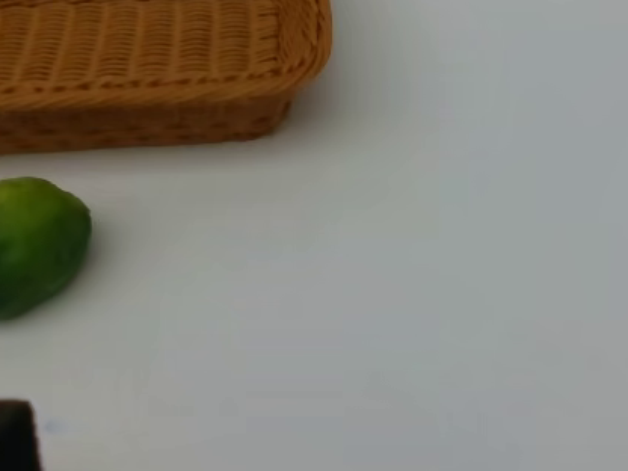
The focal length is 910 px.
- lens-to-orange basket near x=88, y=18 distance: 0.634m
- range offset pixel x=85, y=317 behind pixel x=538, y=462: 0.074m
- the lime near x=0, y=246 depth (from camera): 0.438m
